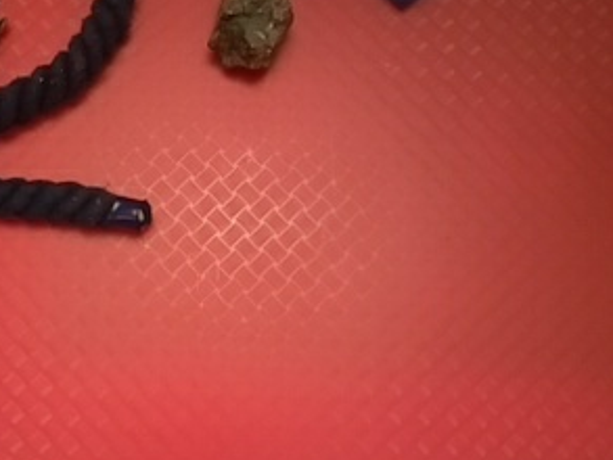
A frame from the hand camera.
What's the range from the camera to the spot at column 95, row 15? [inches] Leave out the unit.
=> 11.4
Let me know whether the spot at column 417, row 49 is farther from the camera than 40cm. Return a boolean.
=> false
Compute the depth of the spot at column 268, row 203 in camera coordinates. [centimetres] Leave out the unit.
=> 29.0
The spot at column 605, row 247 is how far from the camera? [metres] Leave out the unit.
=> 0.307
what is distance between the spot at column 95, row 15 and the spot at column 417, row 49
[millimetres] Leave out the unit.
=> 136
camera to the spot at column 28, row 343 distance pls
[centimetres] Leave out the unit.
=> 26.3
